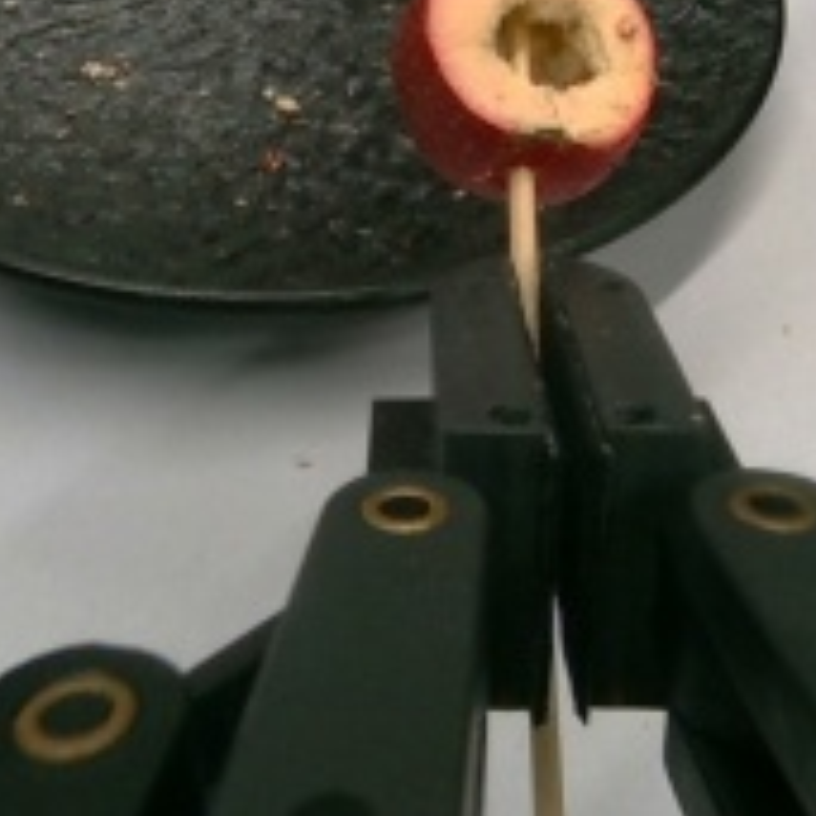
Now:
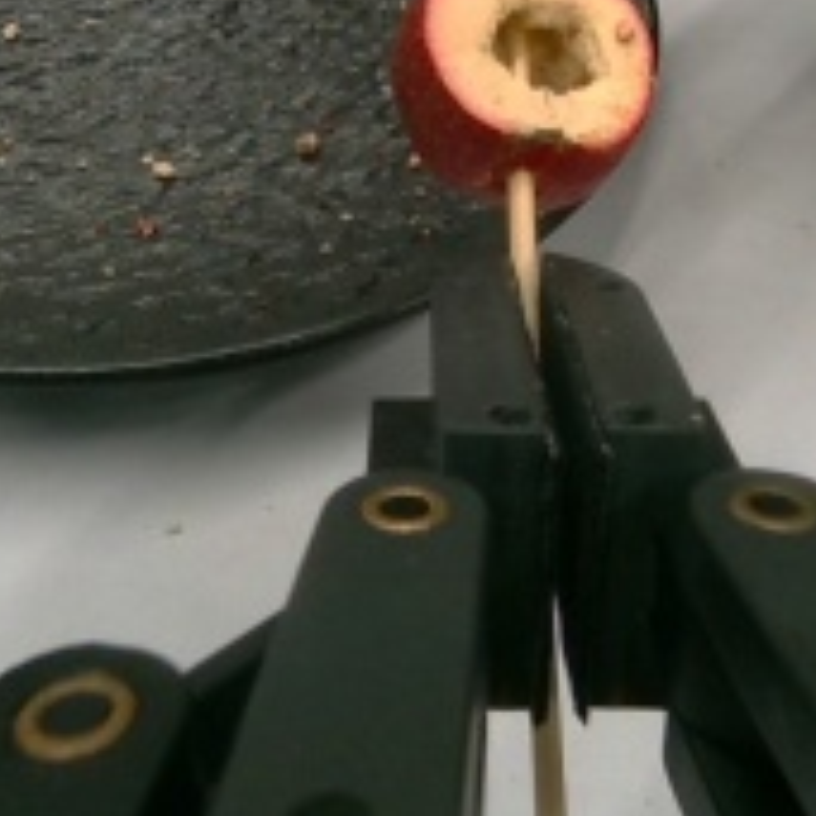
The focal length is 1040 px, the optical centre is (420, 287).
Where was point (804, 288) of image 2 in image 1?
out of view
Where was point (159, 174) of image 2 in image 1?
[282, 109]
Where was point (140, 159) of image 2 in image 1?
[261, 93]
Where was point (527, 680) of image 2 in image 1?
on the gripper
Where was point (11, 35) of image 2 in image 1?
out of view
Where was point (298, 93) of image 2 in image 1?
hidden
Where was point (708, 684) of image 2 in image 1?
on the gripper
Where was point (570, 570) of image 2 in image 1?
on the gripper
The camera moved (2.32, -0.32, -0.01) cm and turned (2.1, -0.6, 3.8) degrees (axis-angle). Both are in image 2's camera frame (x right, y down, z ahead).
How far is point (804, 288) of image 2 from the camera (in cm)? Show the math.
Same point in image 1: out of view, so can't triangulate
Depth ≈ 19.5 cm
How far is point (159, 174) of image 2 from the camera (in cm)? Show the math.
Same point in image 1: (282, 109)
Lens distortion: small
With the camera's turn undone = (282, 109) rotated by (-2.1, 0.6, -3.8) degrees = (284, 157)
Disparity in x = 284 - 159 = 125 px
Pixels from centre = 284 - 420 = -136 px
Depth = (focal length * move right - pixels from centre * move ahead) / disparity = (1040 * 2.32 - (-136) * (-0.01)) / 125 = (2412.8 - 1.36) / 125 = 2411.44 / 125 = 19.3 cm
